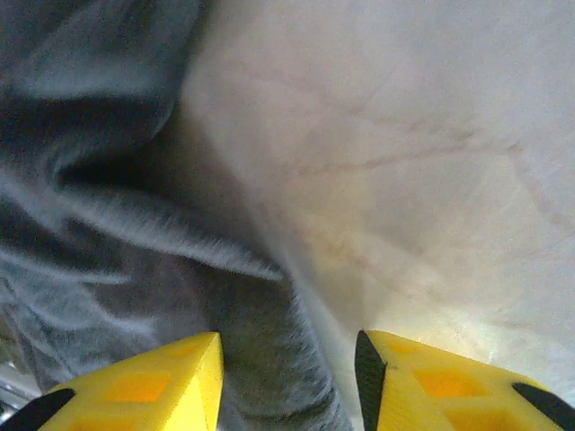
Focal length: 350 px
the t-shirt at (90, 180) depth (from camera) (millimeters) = 88
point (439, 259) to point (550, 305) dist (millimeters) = 21
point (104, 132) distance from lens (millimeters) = 79
